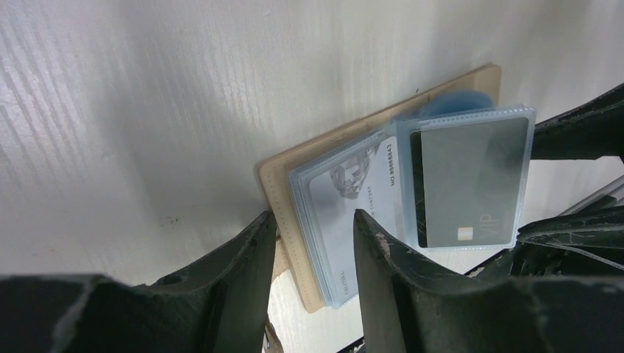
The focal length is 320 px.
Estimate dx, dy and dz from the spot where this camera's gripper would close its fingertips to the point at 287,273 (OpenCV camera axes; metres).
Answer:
(-0.014, 0.033, 0.021)

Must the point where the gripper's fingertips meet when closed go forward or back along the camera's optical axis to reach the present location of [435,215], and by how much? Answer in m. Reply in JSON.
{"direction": "forward", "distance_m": 0.038}

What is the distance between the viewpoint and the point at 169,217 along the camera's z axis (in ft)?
0.41

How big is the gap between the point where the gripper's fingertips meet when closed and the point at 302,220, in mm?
8

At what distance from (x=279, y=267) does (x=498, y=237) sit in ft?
0.42

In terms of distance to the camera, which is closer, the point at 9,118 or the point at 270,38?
the point at 9,118

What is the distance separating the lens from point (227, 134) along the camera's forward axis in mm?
126

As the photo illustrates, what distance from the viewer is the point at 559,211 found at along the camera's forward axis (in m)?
0.34

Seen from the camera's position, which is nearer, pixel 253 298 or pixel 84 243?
pixel 253 298

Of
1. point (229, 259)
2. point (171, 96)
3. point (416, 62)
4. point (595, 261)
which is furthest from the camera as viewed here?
point (595, 261)

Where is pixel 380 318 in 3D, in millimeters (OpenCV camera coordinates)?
(16, 37, 83)

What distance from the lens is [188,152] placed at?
121mm

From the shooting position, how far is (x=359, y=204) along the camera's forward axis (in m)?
0.17

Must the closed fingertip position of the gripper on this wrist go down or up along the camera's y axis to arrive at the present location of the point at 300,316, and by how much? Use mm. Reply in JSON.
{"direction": "down", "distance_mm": 64}

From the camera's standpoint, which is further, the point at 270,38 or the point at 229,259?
the point at 270,38

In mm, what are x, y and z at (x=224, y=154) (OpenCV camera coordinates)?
(-38, -10, 128)

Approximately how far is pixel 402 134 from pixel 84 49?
0.14m

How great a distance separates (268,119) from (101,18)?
6.3 cm

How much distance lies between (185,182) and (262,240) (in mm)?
41

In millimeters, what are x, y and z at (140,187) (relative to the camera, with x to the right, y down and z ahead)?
(-65, 3, 116)

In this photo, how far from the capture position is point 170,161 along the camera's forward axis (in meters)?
0.12

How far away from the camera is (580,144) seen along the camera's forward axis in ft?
0.50

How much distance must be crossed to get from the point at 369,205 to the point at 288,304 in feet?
0.24

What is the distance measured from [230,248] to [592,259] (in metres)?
0.39

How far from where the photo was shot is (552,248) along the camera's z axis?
0.34 m

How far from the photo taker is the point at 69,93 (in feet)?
0.32

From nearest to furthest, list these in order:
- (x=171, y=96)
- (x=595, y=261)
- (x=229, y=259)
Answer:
(x=229, y=259), (x=171, y=96), (x=595, y=261)
